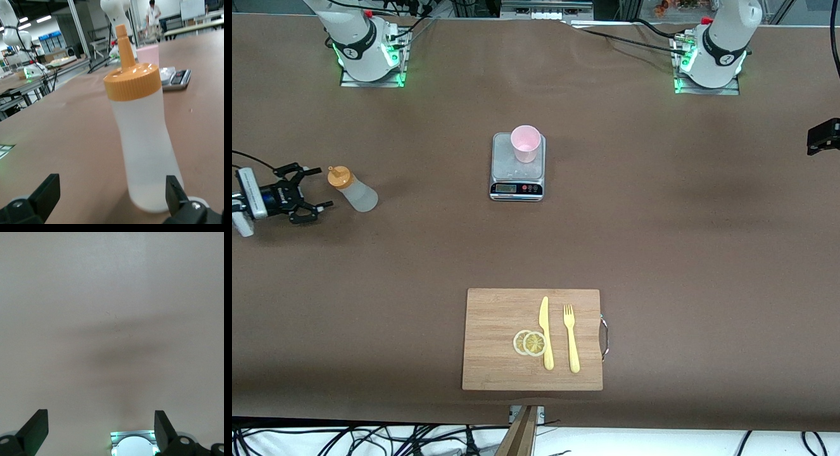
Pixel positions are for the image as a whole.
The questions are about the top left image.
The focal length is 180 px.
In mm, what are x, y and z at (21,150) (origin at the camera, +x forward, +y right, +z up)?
(433, -210, -90)

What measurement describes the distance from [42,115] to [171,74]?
44.7 centimetres

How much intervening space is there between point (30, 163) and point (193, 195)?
1.008ft

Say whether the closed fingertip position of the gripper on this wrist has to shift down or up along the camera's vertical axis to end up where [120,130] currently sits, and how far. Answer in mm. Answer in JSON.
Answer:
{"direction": "up", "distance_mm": 42}

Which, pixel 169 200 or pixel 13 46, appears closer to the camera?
pixel 169 200

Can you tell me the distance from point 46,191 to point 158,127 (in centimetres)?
10.5

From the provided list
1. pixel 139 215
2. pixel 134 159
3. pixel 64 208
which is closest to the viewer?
pixel 134 159

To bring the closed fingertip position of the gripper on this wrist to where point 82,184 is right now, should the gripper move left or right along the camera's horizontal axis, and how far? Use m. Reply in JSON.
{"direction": "left", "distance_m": 0.047}

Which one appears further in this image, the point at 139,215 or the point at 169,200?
the point at 139,215

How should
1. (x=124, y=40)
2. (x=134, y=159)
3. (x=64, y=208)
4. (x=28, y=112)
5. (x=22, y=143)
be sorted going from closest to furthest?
(x=124, y=40) < (x=134, y=159) < (x=64, y=208) < (x=22, y=143) < (x=28, y=112)

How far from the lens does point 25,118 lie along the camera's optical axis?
649 mm

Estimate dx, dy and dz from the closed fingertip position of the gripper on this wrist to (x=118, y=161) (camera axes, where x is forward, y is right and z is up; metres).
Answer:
(0.138, 0.009, -0.022)

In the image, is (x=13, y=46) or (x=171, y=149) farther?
(x=13, y=46)

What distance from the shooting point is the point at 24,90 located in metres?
1.460

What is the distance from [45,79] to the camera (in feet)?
5.265

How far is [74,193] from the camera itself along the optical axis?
267 mm

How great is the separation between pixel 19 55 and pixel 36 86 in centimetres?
33.1

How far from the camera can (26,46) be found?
1.597m

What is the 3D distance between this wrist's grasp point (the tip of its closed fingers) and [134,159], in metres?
0.029

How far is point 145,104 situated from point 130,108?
0.044 ft

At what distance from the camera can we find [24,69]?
1668mm

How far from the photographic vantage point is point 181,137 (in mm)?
311

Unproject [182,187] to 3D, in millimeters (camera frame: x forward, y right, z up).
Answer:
(208, 84, -90)

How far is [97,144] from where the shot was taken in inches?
14.41

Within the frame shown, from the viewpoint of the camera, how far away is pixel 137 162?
181 millimetres

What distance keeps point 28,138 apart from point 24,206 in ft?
1.352

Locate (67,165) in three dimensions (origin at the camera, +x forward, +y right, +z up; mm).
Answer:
(332, -79, -96)
